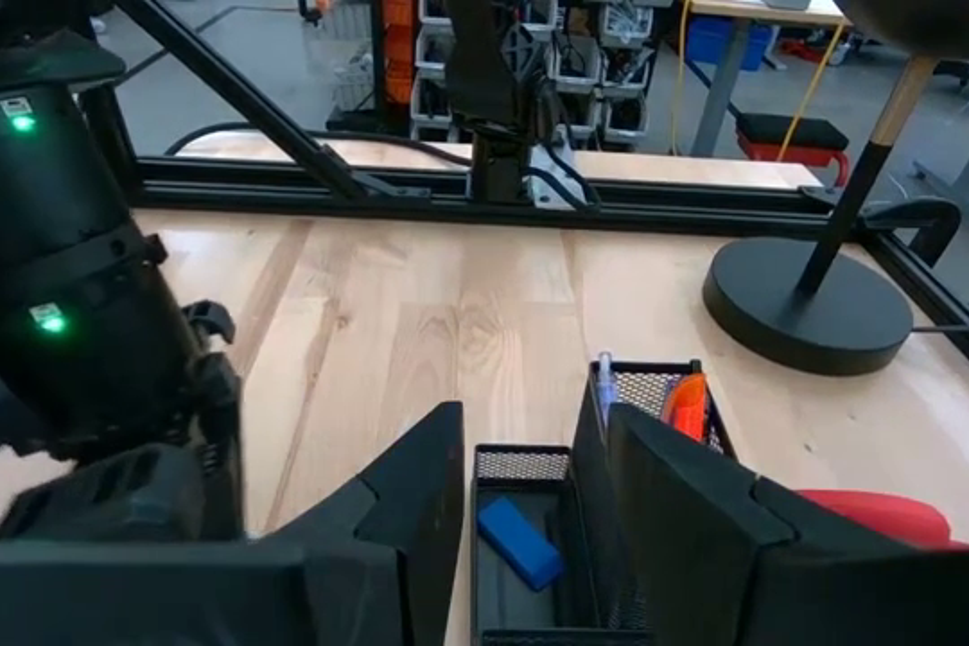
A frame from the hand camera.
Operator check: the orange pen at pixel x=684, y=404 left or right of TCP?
Right.

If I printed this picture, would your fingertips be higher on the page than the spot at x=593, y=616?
Yes.

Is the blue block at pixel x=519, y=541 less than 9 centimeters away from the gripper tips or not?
No.

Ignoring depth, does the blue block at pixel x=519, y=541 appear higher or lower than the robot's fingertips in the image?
Lower.

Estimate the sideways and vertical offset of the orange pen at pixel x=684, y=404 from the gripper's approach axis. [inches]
3.0 inches right, 2.4 inches down.

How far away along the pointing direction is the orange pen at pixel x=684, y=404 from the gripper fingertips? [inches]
Approximately 4.7 inches.

